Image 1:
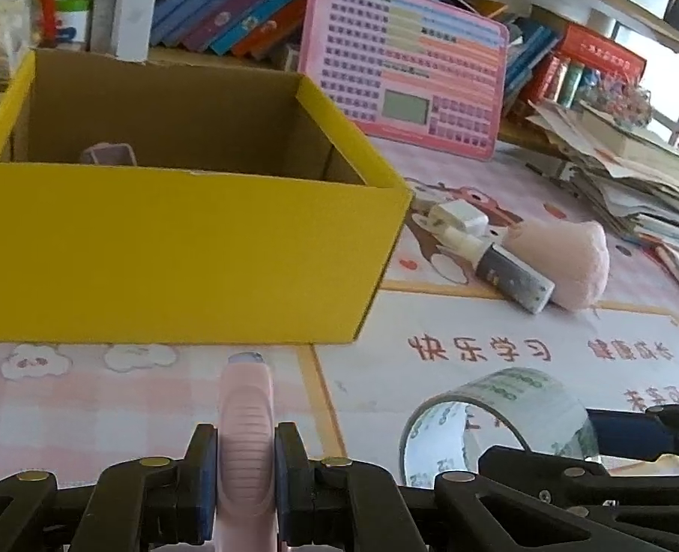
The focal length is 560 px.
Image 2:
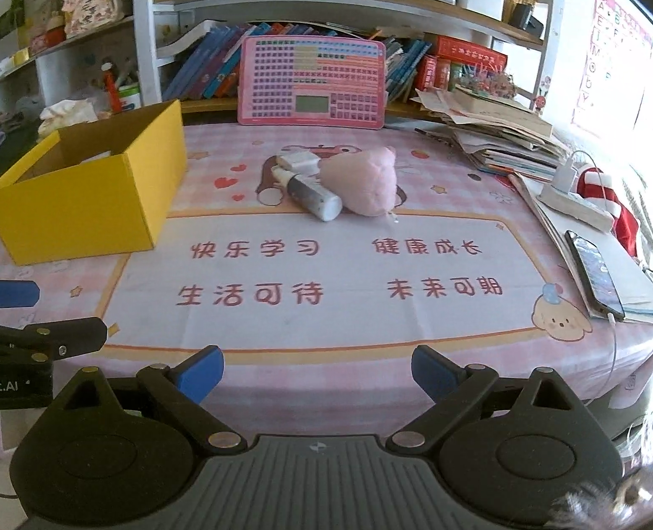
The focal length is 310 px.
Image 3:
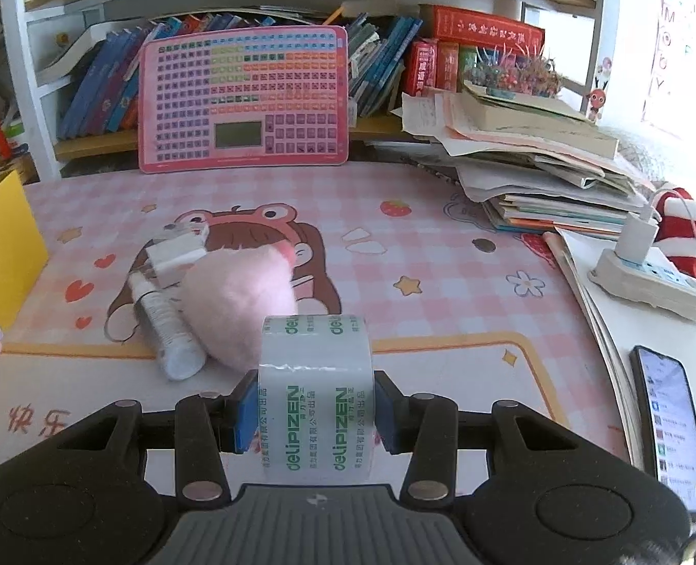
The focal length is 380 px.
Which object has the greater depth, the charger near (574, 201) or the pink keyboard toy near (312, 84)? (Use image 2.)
I'd go with the pink keyboard toy.

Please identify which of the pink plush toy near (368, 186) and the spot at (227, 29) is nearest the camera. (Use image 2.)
The pink plush toy near (368, 186) is nearer the lens.

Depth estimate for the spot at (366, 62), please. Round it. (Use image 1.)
It's about 72 centimeters away.

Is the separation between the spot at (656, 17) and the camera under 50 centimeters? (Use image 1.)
No.

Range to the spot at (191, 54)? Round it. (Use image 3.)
Depth: 46 centimeters.

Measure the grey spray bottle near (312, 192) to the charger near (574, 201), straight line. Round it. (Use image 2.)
The distance is about 46 centimeters.

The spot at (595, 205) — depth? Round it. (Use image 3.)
I'd estimate 41 centimeters.

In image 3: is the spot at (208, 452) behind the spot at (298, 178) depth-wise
No.

